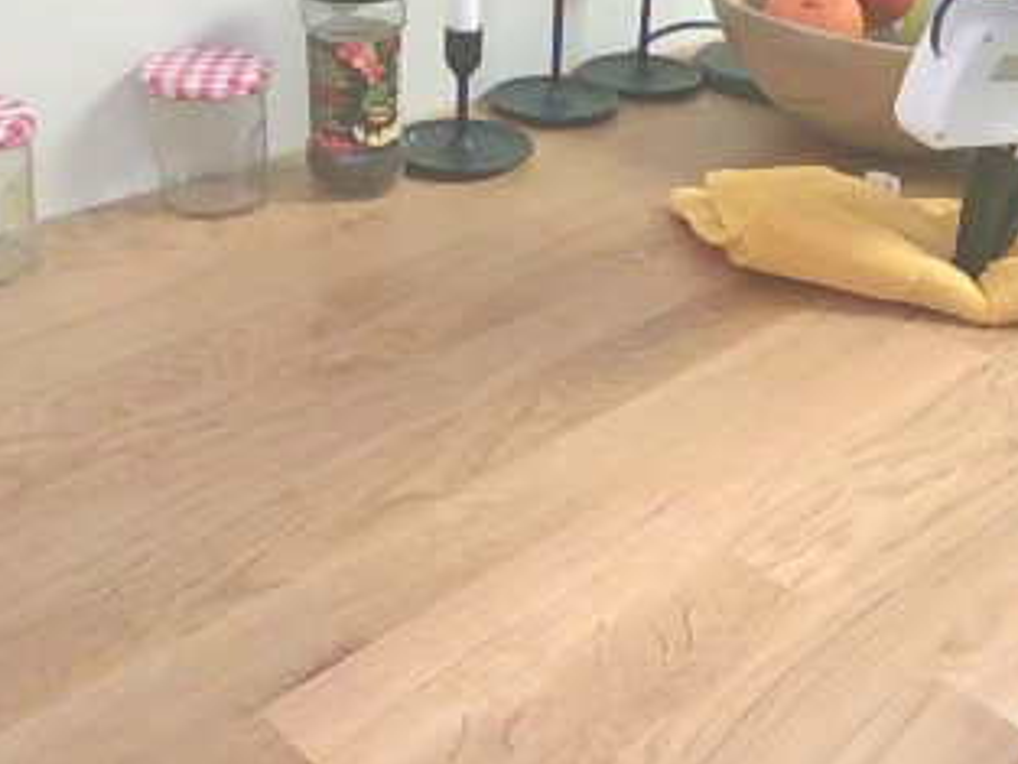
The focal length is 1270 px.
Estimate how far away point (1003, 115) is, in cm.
68.9
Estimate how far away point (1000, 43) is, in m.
0.660
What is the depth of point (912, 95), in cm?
67.8
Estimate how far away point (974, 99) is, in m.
0.671
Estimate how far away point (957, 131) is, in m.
0.676
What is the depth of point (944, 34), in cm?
65.8
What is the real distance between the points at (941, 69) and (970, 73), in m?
0.015
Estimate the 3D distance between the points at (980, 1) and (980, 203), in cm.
14.0
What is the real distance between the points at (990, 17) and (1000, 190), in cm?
12.3
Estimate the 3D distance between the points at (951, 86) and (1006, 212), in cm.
12.3
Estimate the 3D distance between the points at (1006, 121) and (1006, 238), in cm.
9.5
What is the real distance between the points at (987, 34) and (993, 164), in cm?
10.6
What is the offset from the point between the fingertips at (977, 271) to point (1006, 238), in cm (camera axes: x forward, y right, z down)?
-1.9, 1.1, -2.0
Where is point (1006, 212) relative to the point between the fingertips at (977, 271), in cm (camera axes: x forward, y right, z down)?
-3.3, 0.6, -3.6
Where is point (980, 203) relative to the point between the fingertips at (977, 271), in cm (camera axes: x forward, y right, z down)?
-2.9, -0.8, -4.1
